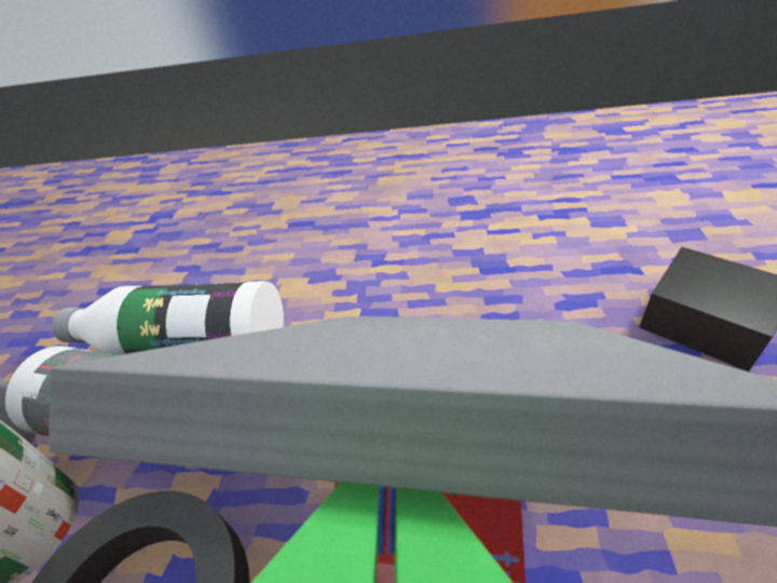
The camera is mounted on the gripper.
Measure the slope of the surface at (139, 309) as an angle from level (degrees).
roughly 22°

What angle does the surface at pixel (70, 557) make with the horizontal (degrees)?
roughly 0°

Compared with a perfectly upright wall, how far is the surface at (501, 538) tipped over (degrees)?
roughly 90°

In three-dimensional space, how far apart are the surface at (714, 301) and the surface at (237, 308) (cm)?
roughly 33.3 centimeters

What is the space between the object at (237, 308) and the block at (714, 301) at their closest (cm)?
roughly 28.5 centimeters

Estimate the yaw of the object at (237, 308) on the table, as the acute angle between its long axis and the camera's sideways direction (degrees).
roughly 5°

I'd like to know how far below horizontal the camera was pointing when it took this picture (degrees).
roughly 42°

